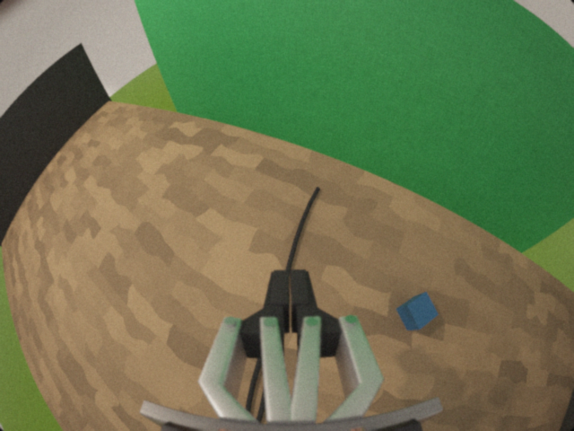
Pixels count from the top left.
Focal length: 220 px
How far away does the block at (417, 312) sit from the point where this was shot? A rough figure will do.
19 cm, roughly.
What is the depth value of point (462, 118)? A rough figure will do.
It's about 37 cm away.
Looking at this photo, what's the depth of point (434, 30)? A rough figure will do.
I'd estimate 25 cm.
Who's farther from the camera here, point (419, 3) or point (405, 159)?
The more distant is point (405, 159).
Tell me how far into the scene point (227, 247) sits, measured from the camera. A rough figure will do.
Depth: 28 cm.
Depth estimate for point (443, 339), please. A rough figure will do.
Close to 20 cm.
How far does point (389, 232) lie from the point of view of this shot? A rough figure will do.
Roughly 27 cm from the viewpoint.
